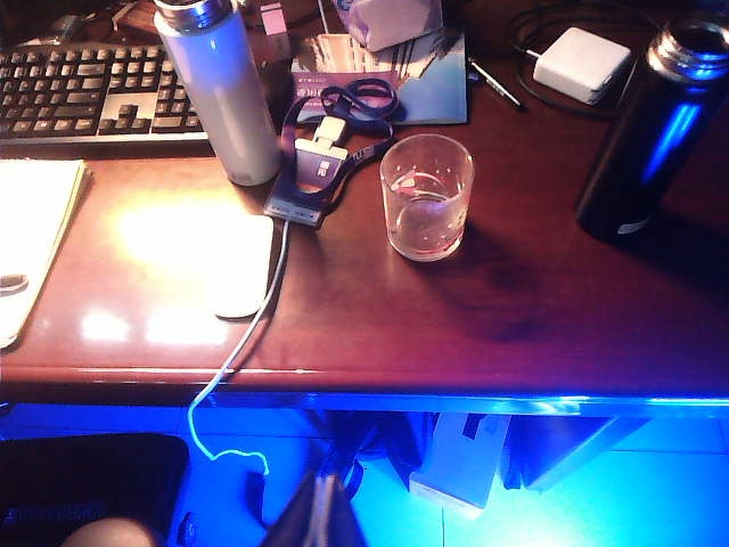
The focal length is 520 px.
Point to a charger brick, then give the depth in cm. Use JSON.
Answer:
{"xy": [581, 64], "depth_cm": 57.8}

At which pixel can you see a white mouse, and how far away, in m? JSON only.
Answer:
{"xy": [242, 266], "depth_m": 0.495}

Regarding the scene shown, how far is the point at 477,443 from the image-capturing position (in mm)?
1146

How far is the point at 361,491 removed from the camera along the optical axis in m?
1.275

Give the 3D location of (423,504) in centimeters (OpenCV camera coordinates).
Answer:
(11.8, 55.5, 125.5)

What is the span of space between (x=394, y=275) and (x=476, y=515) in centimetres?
88.0

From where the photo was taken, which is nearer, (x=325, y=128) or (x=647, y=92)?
(x=647, y=92)

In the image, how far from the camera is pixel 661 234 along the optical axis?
0.494 meters

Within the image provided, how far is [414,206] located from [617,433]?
520 millimetres

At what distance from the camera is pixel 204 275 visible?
1.646 feet

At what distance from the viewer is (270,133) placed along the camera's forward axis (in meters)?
0.527

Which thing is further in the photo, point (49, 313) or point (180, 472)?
point (180, 472)

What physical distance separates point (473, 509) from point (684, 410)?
78.5cm

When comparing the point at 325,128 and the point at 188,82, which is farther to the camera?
the point at 325,128

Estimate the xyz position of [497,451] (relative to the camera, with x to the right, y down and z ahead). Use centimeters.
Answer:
(26.9, 38.8, 113.6)

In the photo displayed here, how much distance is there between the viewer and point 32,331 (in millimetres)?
482

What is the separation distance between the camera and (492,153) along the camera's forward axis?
0.558 metres

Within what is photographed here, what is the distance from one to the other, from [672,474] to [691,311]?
3.354 ft

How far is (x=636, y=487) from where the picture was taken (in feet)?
4.091
